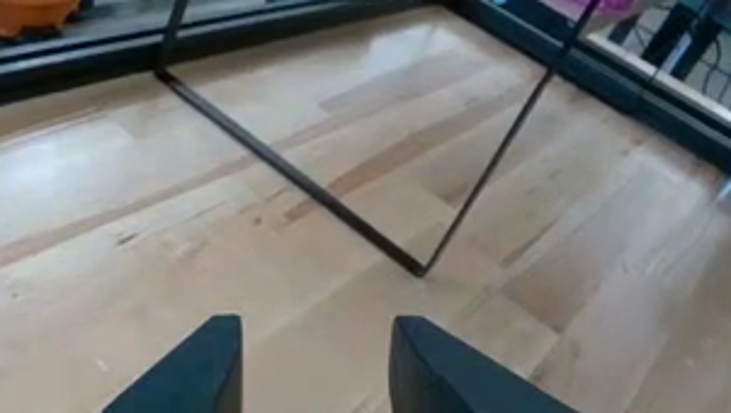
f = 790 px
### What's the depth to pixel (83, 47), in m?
0.429 metres

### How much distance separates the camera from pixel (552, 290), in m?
0.455 metres

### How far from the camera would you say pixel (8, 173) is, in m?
0.341 metres

